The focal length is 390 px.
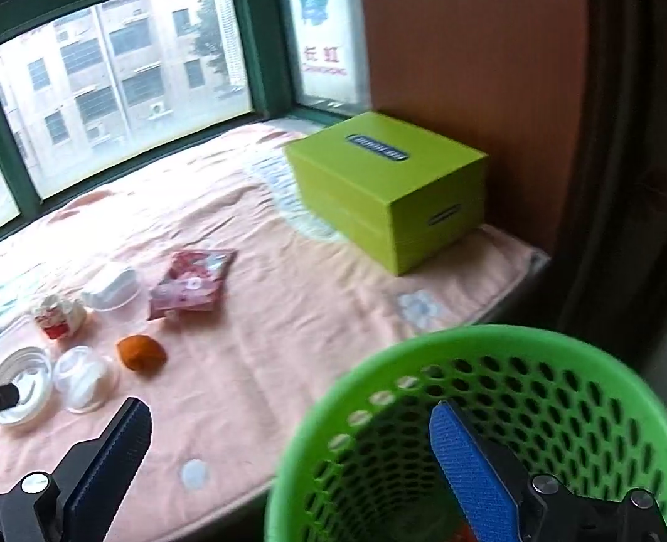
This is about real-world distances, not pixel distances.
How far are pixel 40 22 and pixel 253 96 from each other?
548mm

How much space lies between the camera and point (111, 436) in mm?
83

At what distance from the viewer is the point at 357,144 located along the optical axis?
16.94 inches

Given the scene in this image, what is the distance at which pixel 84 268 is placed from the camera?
0.46m

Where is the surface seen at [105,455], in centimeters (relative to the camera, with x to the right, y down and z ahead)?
(-5.6, 4.6, 7.6)

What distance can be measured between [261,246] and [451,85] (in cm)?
29.4

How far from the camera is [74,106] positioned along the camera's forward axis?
24.64 inches

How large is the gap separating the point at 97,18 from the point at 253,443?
83.6cm

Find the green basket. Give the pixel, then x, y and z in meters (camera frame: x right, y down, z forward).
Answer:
[507, 339], at (0.131, 0.048, 0.266)

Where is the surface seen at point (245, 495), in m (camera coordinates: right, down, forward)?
(-0.056, 0.150, 0.223)

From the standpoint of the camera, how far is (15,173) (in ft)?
1.89

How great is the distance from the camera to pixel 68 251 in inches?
20.01

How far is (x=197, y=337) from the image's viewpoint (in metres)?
0.34

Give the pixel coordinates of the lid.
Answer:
[21, 386]

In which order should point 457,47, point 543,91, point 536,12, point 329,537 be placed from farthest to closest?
point 457,47
point 543,91
point 536,12
point 329,537

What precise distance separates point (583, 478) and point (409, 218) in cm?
28.6

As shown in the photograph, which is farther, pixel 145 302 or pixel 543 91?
pixel 145 302

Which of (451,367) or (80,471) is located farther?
(451,367)

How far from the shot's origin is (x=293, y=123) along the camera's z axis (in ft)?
2.76
